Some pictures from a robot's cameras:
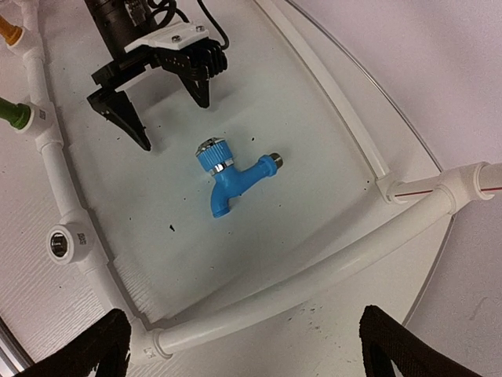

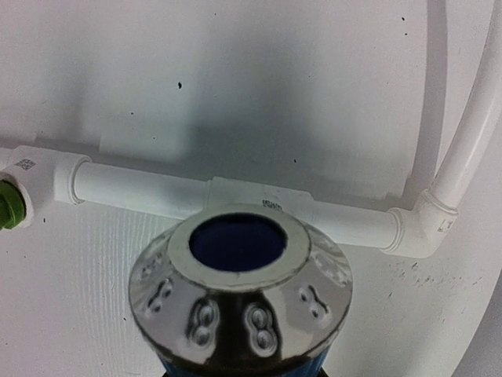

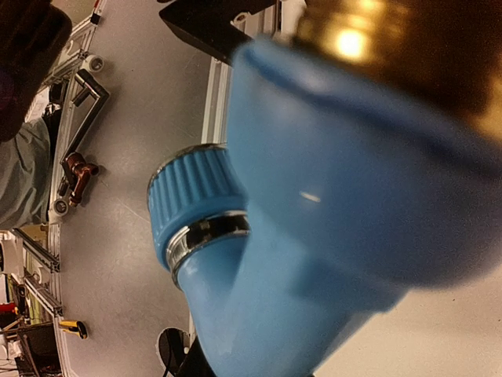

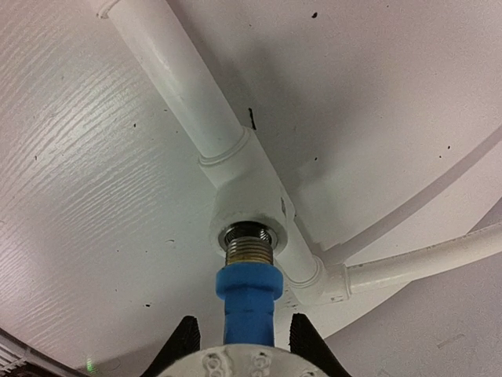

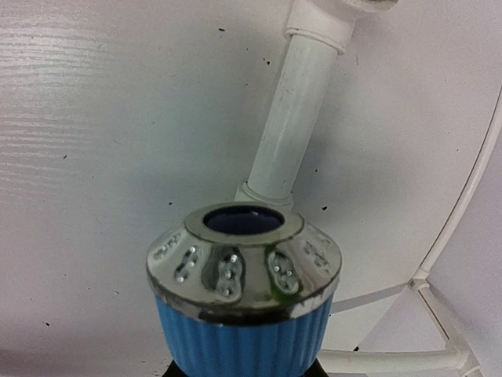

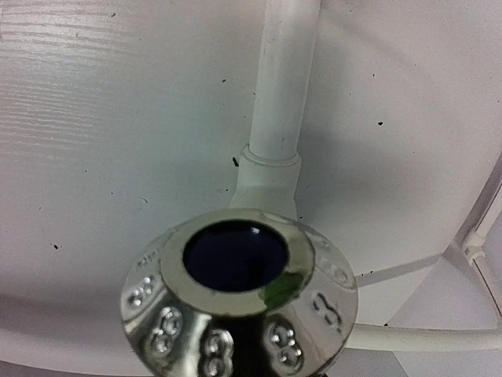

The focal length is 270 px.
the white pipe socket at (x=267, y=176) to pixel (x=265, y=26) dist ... 3.2 inches
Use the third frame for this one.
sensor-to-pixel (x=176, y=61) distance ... 15.4 inches
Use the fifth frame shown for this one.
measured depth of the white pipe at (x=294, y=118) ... 5.2 inches
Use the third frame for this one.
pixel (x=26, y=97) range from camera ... 2.7 inches
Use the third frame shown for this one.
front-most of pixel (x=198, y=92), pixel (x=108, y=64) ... Pixel (x=198, y=92)
